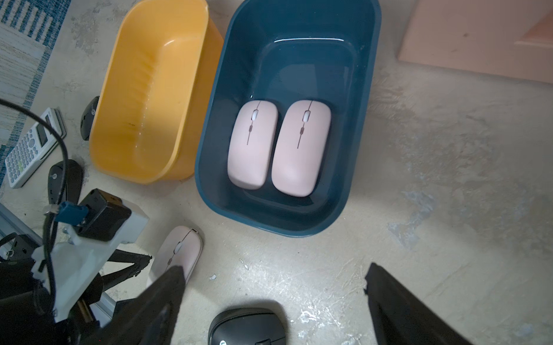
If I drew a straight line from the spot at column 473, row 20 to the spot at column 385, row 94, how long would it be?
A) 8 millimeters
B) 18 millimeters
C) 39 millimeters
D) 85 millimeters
D
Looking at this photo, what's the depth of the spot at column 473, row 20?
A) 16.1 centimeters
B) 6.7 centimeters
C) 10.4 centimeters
A
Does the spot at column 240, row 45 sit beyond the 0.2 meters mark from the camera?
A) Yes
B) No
A
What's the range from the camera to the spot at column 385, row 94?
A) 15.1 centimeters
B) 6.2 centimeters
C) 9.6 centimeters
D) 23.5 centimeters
D
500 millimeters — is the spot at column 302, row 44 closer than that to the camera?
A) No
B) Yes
B
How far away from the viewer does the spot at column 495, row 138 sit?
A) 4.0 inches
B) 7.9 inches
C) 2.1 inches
B
